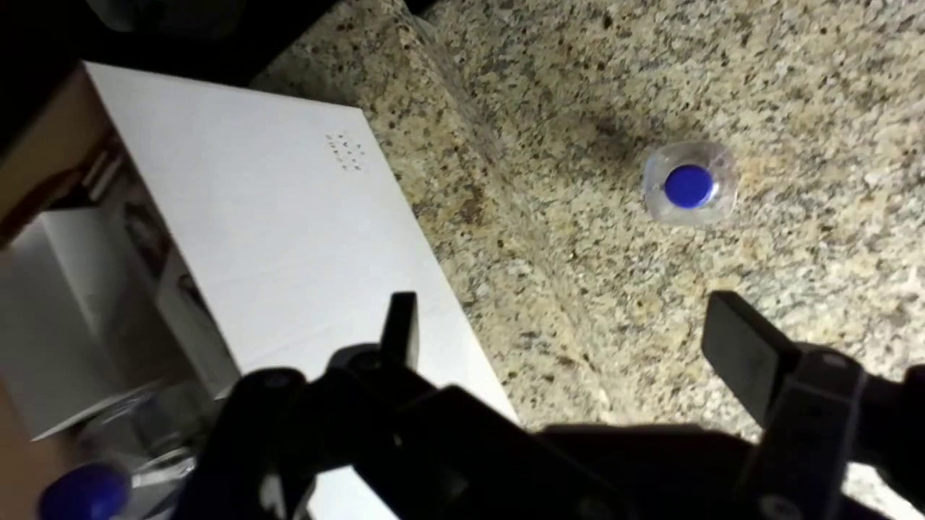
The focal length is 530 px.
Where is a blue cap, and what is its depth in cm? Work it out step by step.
Location: (689, 183)
Edge pixels: (689, 165), (689, 208)
Apparent size = 208 - 165 = 43 px
Physical size ~ 2.9 cm
Distance from the camera = focal length * physical size / apparent size = 530 * 2.9 / 43 = 35.7 cm
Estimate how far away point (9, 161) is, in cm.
32.1
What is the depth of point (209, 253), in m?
0.290
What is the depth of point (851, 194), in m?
0.462
